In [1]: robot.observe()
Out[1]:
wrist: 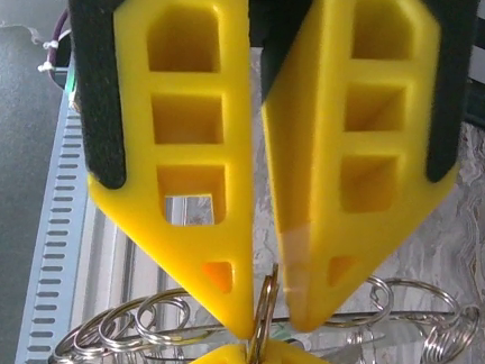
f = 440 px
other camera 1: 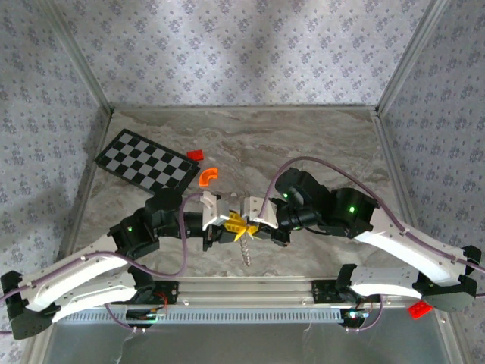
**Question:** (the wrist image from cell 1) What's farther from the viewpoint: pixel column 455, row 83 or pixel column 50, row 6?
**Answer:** pixel column 50, row 6

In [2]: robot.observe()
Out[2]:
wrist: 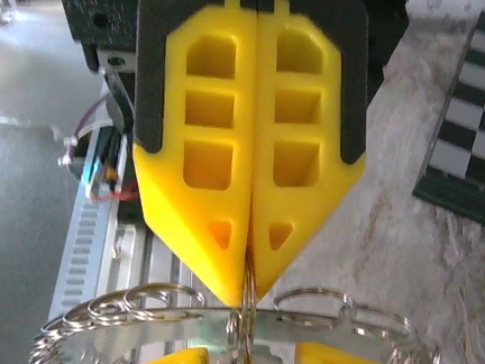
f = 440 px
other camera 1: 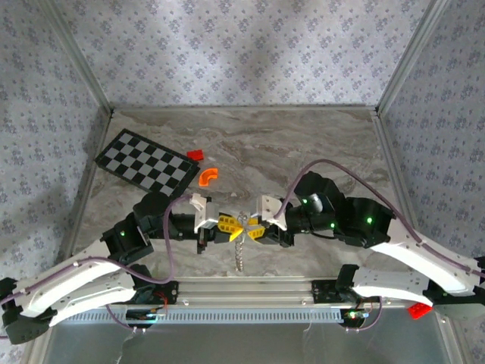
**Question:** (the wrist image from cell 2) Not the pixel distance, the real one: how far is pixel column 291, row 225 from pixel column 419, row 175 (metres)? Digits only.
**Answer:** 0.457

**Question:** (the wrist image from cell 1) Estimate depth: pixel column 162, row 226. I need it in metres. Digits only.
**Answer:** 0.071

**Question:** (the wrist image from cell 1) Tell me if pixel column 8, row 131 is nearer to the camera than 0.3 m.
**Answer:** No

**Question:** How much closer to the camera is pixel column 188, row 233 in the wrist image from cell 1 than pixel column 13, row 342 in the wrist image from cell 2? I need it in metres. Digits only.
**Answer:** 0.318

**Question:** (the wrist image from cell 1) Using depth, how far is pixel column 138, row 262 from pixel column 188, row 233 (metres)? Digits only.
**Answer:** 0.327

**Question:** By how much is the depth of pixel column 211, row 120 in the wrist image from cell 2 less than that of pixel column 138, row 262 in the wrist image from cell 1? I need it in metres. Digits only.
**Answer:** 0.281

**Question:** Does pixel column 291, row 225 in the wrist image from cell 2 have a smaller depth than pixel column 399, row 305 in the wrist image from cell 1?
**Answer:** Yes

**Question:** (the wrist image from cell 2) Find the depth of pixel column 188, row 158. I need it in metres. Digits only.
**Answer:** 0.097

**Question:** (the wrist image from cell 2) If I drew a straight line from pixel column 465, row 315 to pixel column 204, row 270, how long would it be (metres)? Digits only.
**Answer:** 0.411

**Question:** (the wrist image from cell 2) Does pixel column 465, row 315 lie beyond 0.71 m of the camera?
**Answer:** No

